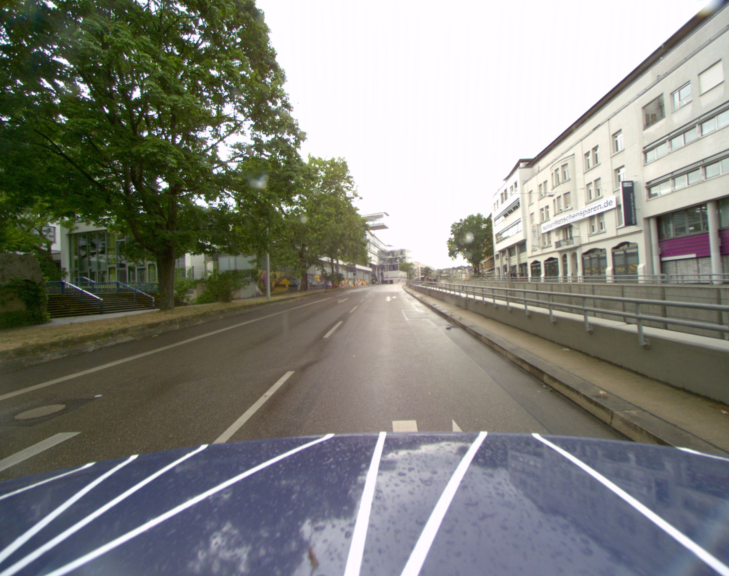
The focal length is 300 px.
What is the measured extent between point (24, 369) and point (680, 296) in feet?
64.1

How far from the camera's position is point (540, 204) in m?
40.3

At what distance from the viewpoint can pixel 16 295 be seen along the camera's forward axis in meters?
15.1

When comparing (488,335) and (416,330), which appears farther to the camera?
(416,330)

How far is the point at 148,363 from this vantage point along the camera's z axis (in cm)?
697

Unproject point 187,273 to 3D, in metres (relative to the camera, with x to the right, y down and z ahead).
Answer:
(-18.42, -1.48, 32.67)

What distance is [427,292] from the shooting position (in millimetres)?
22861

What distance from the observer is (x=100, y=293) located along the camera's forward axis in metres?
23.6

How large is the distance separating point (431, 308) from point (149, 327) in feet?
37.0

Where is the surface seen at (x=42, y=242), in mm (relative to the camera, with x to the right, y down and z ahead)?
(-31060, -4414, 31115)

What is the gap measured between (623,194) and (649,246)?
5.01 m

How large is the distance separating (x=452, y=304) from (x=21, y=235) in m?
22.4

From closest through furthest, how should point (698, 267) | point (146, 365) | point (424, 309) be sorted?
1. point (146, 365)
2. point (424, 309)
3. point (698, 267)

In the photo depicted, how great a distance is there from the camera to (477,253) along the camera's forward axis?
73.6 meters

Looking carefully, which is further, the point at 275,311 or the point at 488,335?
the point at 275,311

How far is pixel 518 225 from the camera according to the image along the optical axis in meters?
47.1

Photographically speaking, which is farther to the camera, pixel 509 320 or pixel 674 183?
pixel 674 183

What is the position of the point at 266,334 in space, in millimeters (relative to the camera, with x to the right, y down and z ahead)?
(-3210, 1535, 10227)

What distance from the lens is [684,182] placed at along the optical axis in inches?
920

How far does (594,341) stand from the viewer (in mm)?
4353

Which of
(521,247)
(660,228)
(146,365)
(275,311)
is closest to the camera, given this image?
(146,365)

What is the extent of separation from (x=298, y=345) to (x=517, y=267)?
55.8 m

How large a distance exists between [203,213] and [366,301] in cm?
1211
